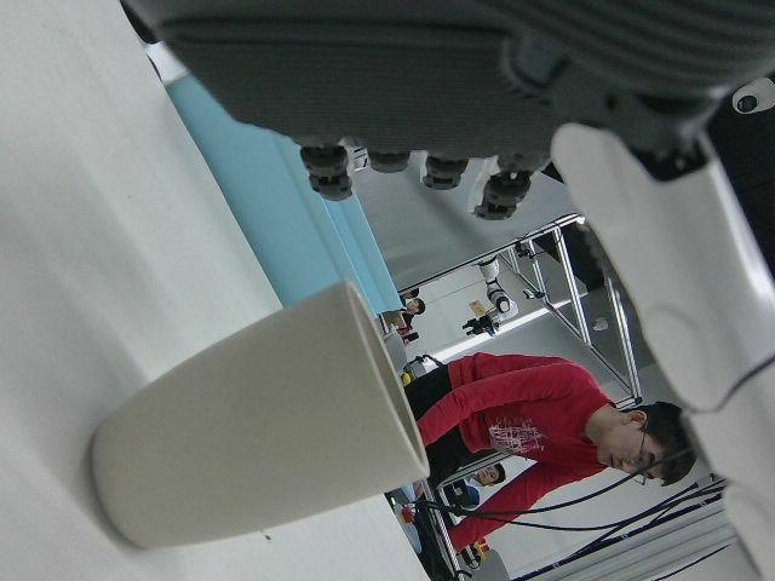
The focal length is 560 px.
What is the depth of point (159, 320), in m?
0.295
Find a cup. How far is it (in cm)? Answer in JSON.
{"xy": [283, 424], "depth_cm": 17.4}
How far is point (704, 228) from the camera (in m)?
0.070
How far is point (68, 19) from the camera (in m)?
0.344
